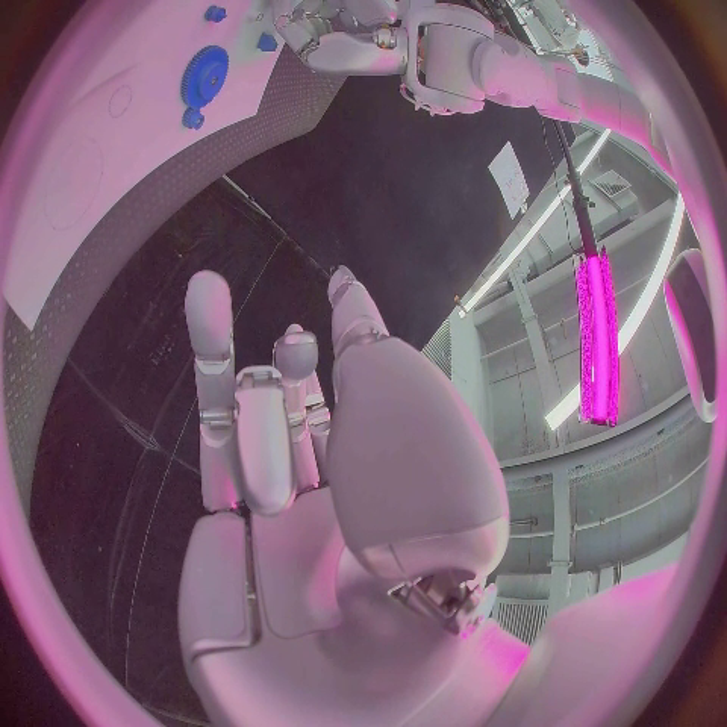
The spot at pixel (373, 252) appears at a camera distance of 0.97 m.
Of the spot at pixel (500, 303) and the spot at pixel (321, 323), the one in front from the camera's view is the spot at pixel (321, 323).
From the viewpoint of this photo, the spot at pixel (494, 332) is 2.52 m away.
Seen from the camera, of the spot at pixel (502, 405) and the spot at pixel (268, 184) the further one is the spot at pixel (502, 405).
